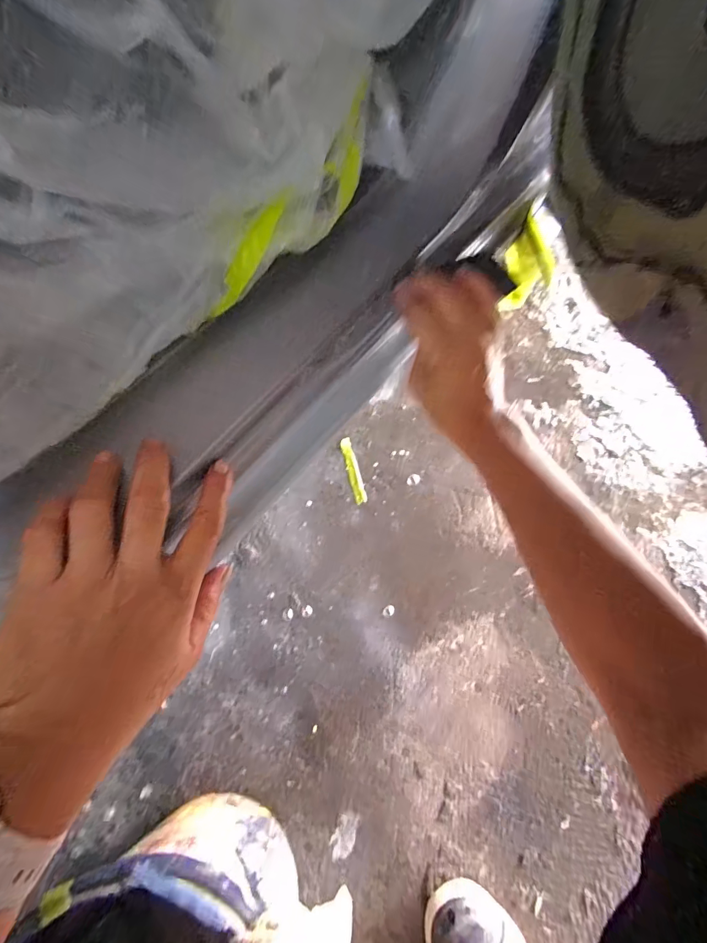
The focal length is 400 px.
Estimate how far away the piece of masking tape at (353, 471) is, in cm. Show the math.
Edge pixels: (343, 438), (362, 504)
Real size ≈ 11.5 cm
Size in the image = √((362 - 343)² + (504 - 438)²) = 69 px
Distance from the camera = focal length × real size / size in the image = 400 × 11.5 / 69 = 66.7 cm
